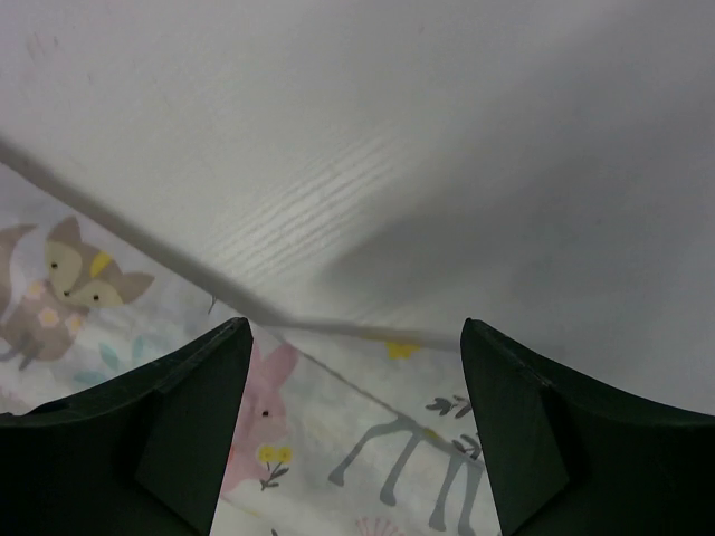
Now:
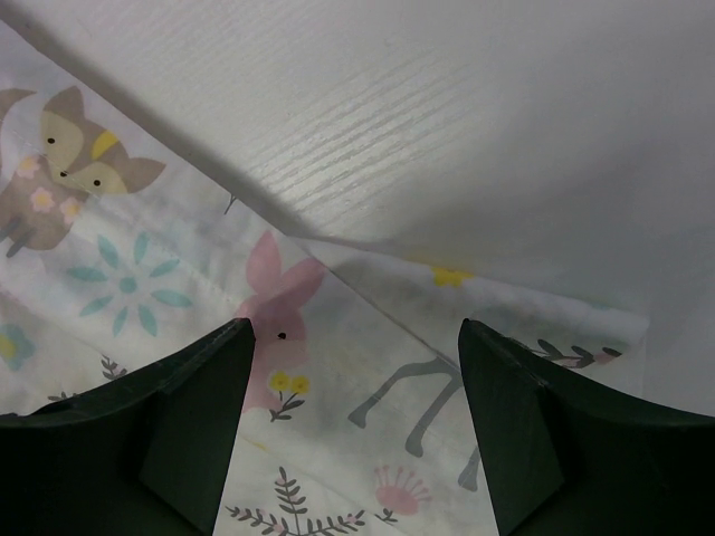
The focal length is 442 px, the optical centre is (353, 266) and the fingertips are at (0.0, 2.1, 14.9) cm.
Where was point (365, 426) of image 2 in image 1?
[344, 484]
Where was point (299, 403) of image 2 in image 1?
[285, 471]
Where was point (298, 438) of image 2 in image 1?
[286, 502]
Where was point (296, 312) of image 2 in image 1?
[276, 391]
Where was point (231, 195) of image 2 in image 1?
[213, 297]
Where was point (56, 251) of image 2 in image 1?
[63, 361]
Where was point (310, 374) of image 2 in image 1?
[292, 444]
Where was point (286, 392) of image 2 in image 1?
[273, 462]
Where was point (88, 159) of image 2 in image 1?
[87, 278]
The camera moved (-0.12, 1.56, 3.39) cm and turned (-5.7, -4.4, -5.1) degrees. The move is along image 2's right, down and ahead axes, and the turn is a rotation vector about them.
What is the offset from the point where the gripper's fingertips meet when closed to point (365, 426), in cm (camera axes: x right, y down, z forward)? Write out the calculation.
Match in image 1: (344, 484)
Lens distortion: small
Without the rotation = (344, 484) rotated by (5.7, 4.4, 5.1) degrees = (361, 432)
Parallax in y = 432 - 426 = 6 px, too small to triangulate
Depth ~ 17.5 cm
Right of the camera = (x - centre x) * depth / focal length = (365 - 353) * 17.5 / 442 = 0.5 cm
Down from the camera = (y - centre y) * depth / focal length = (426 - 266) * 17.5 / 442 = 6.3 cm
From the fingertips = (right, down, depth) - fingertips = (0.5, 6.3, 17.5) - (0.0, 2.1, 14.9) = (0.5, 4.2, 2.6) cm
If I closed now, would that point be between the fingertips? no
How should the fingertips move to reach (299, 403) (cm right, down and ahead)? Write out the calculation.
Match in image 1: (285, 471)
Lens distortion: small, but the point shifts too little to triangulate reliably
Depth ~ 17.3 cm
Right of the camera = (x - centre x) * depth / focal length = (299 - 353) * 17.3 / 442 = -2.1 cm
Down from the camera = (y - centre y) * depth / focal length = (403 - 266) * 17.3 / 442 = 5.4 cm
From the fingertips = (right, down, depth) - fingertips = (-2.1, 5.4, 17.3) - (0.0, 2.1, 14.9) = (-2.1, 3.3, 2.4) cm
If I closed now, would that point be between the fingertips? no
